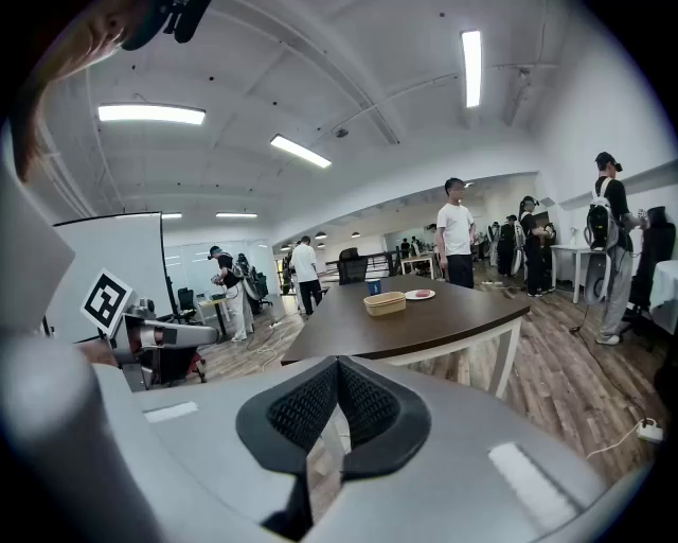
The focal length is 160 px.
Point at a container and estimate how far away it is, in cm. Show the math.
Location: (389, 302)
Endpoints: (367, 307), (405, 299)
Apparent size = √((405 - 367)² + (307 - 299)²) = 39 px
Real size ≈ 16.5 cm
Distance = focal length × real size / apparent size = 160 × 16.5 / 39 = 67.7 cm
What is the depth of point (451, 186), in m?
1.529
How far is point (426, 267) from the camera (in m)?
4.205
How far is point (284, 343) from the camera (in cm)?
233.5
